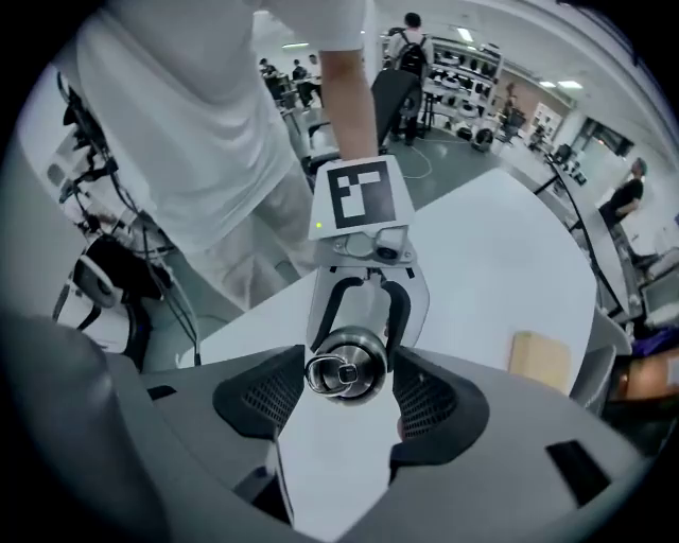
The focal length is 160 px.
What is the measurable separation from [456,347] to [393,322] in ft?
0.480

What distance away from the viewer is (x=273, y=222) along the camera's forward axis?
0.431m

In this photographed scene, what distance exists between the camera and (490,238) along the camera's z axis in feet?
0.943

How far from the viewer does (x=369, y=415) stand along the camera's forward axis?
181mm

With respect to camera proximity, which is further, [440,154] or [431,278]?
[440,154]

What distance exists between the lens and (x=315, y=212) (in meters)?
0.131

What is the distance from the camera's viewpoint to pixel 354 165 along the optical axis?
0.120 metres

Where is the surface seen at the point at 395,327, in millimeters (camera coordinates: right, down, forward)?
(51, 59, 157)

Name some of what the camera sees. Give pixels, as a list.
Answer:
- steel lid (346,366)

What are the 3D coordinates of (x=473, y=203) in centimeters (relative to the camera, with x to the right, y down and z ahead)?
(33.2, -17.4, 33.5)

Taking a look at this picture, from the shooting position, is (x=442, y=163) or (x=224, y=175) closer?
(x=224, y=175)

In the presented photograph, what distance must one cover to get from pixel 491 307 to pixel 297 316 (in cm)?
34.7

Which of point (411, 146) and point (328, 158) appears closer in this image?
point (328, 158)

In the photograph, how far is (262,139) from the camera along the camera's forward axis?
231 mm

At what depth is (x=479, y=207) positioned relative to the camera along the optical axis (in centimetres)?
32.8

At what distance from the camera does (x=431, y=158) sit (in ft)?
5.498

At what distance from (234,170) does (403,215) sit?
294 mm

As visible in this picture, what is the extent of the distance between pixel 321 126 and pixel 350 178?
3.603ft
